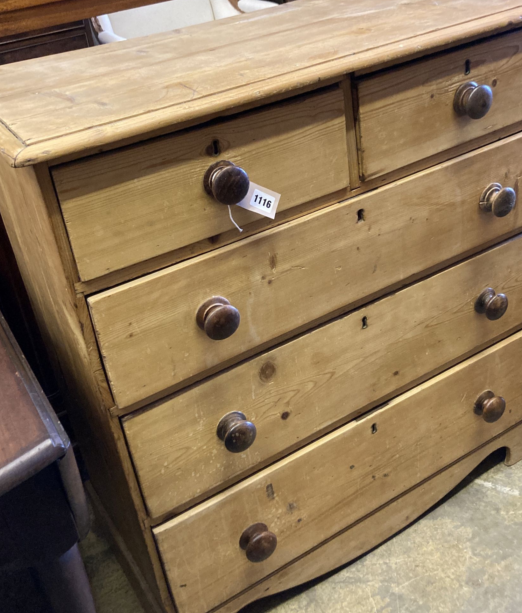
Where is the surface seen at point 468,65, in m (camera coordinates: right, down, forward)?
(0.31, -0.36, 1.01)

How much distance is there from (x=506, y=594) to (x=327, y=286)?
71 cm

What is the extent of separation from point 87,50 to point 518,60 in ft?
2.29

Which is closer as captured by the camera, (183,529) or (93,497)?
(183,529)

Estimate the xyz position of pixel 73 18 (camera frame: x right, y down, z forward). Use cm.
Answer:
(-33, -51, 120)

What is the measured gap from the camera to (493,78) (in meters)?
1.05

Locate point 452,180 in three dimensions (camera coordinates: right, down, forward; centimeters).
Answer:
(31, -20, 108)

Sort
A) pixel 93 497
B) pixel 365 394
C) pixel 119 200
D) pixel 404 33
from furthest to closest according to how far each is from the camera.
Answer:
1. pixel 93 497
2. pixel 365 394
3. pixel 404 33
4. pixel 119 200

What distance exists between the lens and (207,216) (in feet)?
2.88

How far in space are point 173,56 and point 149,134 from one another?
0.27 m

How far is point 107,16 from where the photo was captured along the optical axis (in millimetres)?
2279

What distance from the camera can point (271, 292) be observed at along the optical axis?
976 millimetres

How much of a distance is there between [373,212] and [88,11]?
25.0 inches

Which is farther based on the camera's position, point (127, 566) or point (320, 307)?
point (127, 566)

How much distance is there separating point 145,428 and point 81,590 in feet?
0.73

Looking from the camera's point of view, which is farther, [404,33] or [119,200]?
[404,33]

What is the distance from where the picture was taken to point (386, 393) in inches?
47.3

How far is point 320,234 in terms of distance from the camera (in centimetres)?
98

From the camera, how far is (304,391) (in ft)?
3.57

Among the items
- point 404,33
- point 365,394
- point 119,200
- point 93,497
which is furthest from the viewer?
point 93,497

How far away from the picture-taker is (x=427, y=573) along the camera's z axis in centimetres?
130

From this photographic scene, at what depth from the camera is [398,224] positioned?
41.6 inches

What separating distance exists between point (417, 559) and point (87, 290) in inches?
35.2
